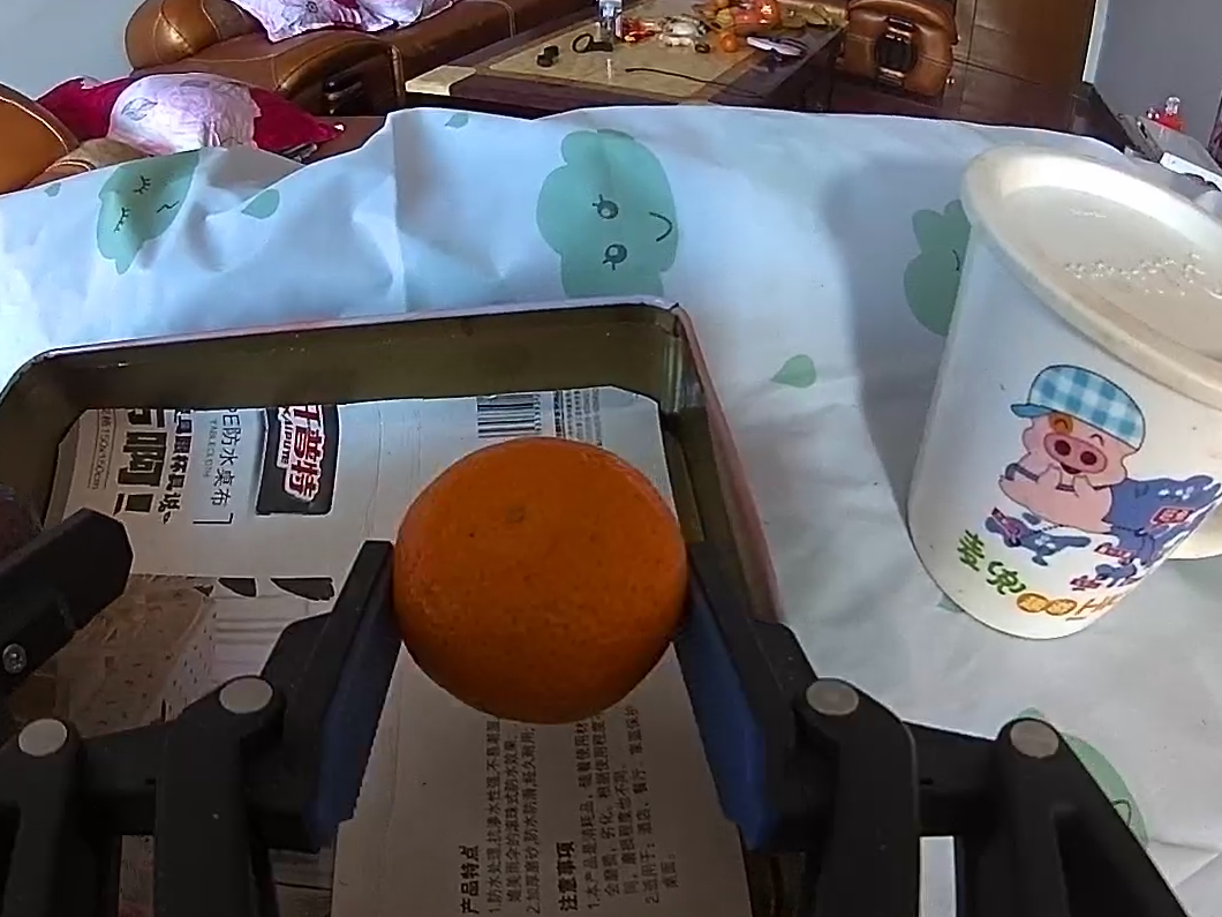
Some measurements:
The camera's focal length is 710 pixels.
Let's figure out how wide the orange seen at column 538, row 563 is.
4.3 centimetres

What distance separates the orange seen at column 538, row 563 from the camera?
Its depth is about 9.4 centimetres.

